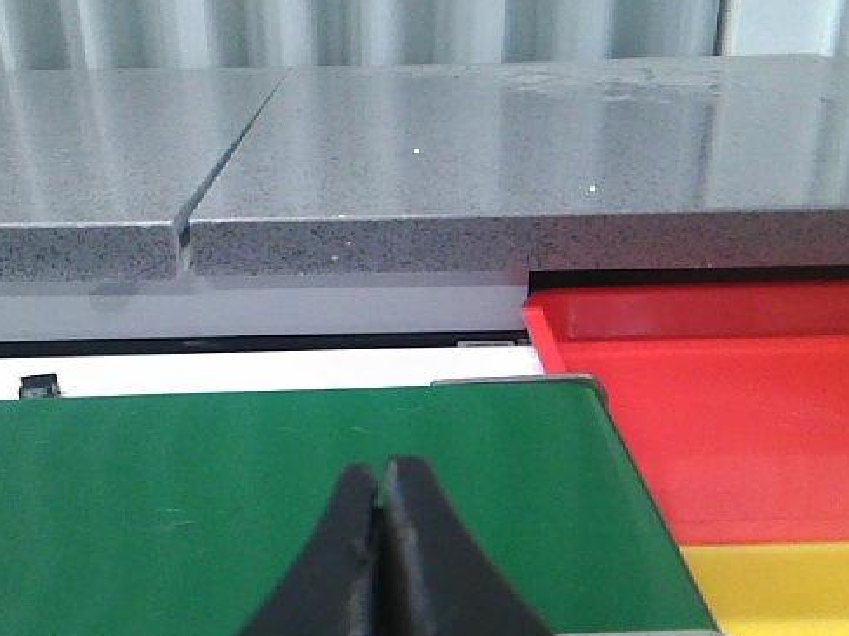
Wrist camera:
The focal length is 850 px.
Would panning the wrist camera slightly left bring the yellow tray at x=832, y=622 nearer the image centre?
no
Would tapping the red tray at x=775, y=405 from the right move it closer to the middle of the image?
yes
